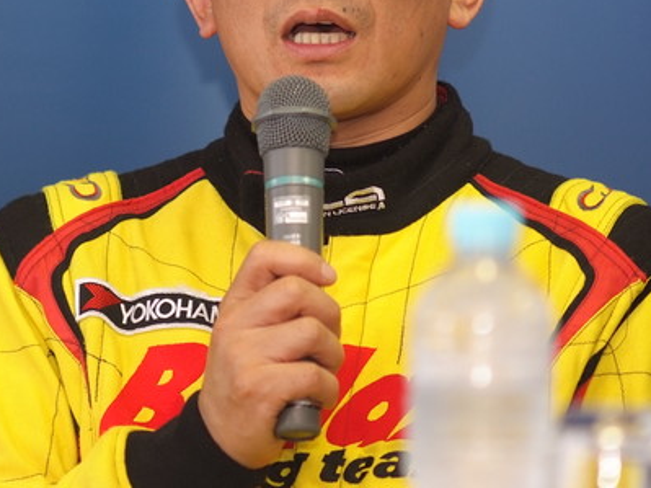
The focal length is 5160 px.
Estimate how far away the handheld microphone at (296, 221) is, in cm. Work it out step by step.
Opposite edges: (292, 76), (292, 442)
Real size across the line of sight ≈ 20.9 cm
Size in the image = 442 − 76 = 366 px
Depth = focal length × real size ÷ size in the image = 5160 × 20.9 ÷ 366 = 294.7 cm
